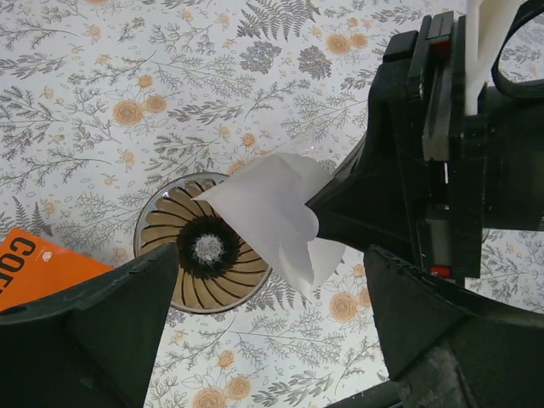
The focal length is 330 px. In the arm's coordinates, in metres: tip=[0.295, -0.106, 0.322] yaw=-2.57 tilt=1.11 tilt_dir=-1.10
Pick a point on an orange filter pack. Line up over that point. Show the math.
Orange filter pack: at (38, 268)
Going straight down, the gripper lands at: (236, 269)
Error right in the picture ≈ -0.209 m
Error up in the picture ≈ 0.001 m
Picture right, in the arm's axes = (cos(yaw), sin(yaw)) = (cos(-2.57), sin(-2.57)) = (-0.841, -0.541)
Picture up, in the arm's axes = (-sin(yaw), cos(yaw)) = (0.541, -0.841)
Move = error right * picture right + error up * picture up = -0.209 * (-0.841, -0.541) + 0.001 * (0.541, -0.841) = (0.176, 0.112) m
New position = tip + move = (0.295, -0.106) + (0.176, 0.112) = (0.471, 0.006) m
Length of the move = sqrt(0.176^2 + 0.112^2) = 0.209 m
Lined up before the move (within 0.02 m)? 0.209 >= 0.02, so no
